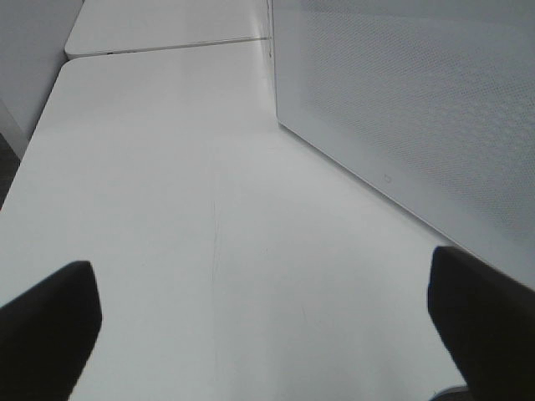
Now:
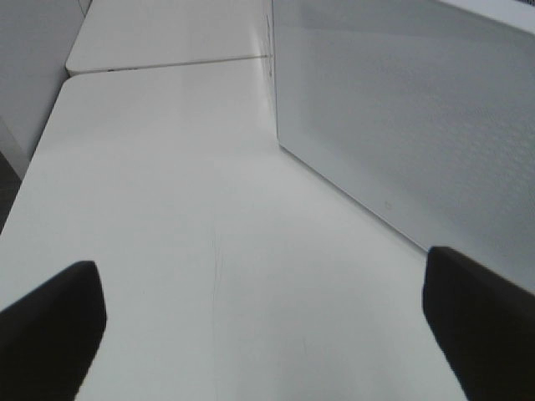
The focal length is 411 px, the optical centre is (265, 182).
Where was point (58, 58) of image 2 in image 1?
[56, 41]
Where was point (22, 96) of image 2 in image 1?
[20, 77]
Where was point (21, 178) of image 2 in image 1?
[20, 158]
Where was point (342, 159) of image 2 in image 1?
[342, 134]
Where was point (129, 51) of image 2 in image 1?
[128, 34]
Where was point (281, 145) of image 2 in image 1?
[280, 124]
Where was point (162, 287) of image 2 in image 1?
[161, 261]
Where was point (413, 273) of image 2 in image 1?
[413, 245]
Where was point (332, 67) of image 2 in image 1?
[331, 37]
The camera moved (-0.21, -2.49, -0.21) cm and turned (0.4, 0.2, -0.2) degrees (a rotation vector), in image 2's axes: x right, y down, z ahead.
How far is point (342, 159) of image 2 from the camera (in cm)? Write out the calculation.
In image 1: (342, 134)
Lens distortion: small
Corrected for the turn = (342, 134) rotated by (-0.4, -0.2, 0.2) degrees = (341, 137)
Disparity in y = 137 − 159 = -22 px
Pixels from centre = 137 − 182 = -45 px
Depth = (focal length × move down − pixels from centre × move ahead) / disparity = (411 × (-2.49) − (-45) × (-0.21)) / (-22) = (-1023.39 − 9.45) / (-22) = -1032.84 / (-22) = 46.9 cm
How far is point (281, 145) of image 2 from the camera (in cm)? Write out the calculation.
In image 1: (280, 124)
Lens distortion: small
Corrected for the turn = (280, 124) rotated by (-0.4, -0.2, 0.2) degrees = (279, 127)
Disparity in y = 127 − 145 = -18 px
Pixels from centre = 127 − 182 = -55 px
Depth = (focal length × move down − pixels from centre × move ahead) / disparity = (411 × (-2.49) − (-55) × (-0.21)) / (-18) = (-1023.39 − 11.55) / (-18) = -1034.94 / (-18) = 57.5 cm
